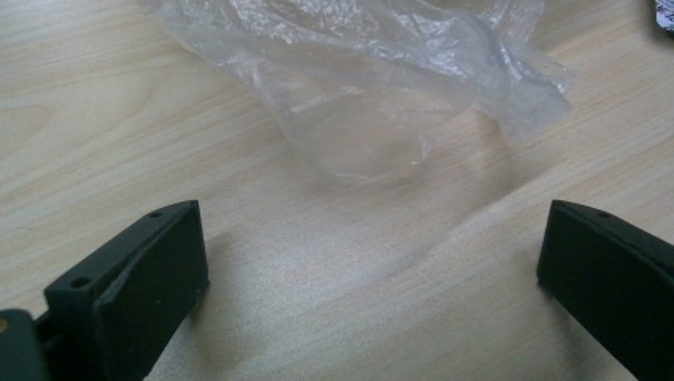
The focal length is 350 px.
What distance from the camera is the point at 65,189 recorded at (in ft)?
0.347

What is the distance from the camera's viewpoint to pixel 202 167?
11.0cm

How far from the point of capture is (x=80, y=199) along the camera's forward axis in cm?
10.4

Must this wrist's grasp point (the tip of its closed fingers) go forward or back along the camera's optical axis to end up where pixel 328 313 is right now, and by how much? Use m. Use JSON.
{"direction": "back", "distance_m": 0.023}

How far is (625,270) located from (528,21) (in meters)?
0.106

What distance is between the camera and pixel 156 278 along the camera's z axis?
0.064 metres

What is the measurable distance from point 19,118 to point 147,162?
0.170ft

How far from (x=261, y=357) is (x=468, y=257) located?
6.1 cm

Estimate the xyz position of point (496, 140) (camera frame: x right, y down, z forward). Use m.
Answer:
(0.054, -0.017, 0.114)

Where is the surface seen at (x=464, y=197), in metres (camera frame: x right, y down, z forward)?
(0.040, 0.002, 0.105)

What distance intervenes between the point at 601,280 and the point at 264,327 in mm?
76

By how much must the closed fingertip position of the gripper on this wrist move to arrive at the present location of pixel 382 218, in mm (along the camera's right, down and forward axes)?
(3, 2, -11)

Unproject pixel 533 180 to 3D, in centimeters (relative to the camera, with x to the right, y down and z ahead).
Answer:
(6.2, -0.3, 10.8)

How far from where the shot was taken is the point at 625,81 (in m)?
0.127

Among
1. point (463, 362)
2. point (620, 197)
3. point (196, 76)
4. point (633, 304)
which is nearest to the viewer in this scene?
point (633, 304)

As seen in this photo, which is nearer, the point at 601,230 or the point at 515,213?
the point at 601,230

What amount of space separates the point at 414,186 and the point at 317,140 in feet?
0.112

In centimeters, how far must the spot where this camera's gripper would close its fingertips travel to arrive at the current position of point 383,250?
1.9

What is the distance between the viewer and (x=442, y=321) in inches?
3.50

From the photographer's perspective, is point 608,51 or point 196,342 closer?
point 196,342

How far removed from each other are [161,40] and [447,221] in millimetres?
129

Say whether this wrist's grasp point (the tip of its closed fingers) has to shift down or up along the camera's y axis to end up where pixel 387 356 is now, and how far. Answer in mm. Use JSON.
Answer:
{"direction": "down", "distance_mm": 35}

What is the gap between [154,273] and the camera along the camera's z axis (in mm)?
64

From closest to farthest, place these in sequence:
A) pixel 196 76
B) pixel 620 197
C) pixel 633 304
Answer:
pixel 633 304, pixel 620 197, pixel 196 76

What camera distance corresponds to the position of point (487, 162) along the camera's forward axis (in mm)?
111

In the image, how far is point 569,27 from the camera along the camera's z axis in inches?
5.55

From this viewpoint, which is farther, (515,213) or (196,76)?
(196,76)
